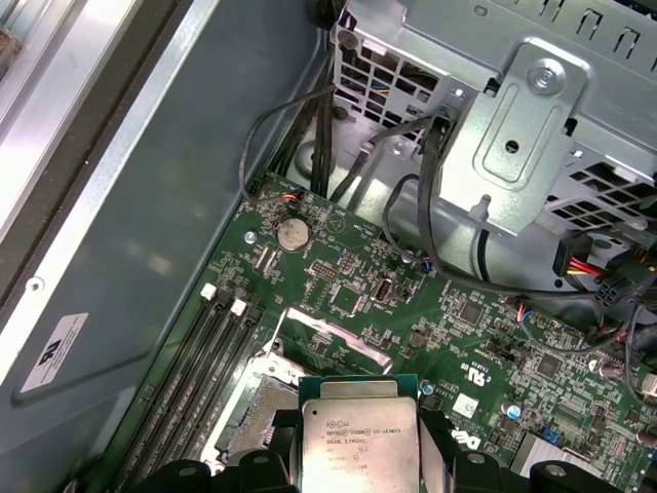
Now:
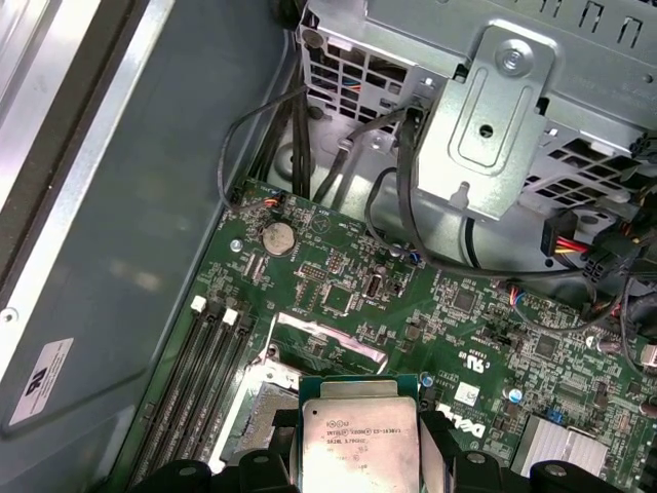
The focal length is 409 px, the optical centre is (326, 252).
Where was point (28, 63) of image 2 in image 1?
[61, 38]
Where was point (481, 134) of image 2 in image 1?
[507, 149]
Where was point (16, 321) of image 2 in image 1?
[43, 291]
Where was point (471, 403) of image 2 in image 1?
[469, 415]
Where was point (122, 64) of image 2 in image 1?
[168, 48]
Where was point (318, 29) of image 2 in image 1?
[355, 31]
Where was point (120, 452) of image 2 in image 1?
[117, 431]
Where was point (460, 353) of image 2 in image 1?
[462, 365]
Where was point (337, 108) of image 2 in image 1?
[362, 110]
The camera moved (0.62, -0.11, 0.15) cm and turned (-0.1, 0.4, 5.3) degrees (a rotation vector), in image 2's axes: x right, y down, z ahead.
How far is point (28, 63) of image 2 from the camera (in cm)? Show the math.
In image 1: (61, 38)
Lens distortion: small
Without the rotation = (61, 38) rotated by (0.1, -0.4, -5.3) degrees = (38, 62)
Disparity in x = 38 - 28 = 10 px
Pixels from centre = 38 - 326 = -288 px
Depth = (focal length * move right - pixels from centre * move ahead) / disparity = (409 * 0.62 - (-288) * 0.15) / 10 = (253.58 - (-43.2)) / 10 = 296.78 / 10 = 29.7 cm
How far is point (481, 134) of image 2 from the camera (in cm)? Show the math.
In image 1: (507, 149)
Lens distortion: small
Without the rotation = (507, 149) rotated by (0.1, -0.4, -5.3) degrees = (493, 132)
Disparity in x = 493 - 481 = 12 px
Pixels from centre = 493 - 326 = 167 px
Depth = (focal length * move right - pixels from centre * move ahead) / disparity = (409 * 0.62 - 167 * 0.15) / 12 = (253.58 - 25.05) / 12 = 228.53 / 12 = 19.0 cm
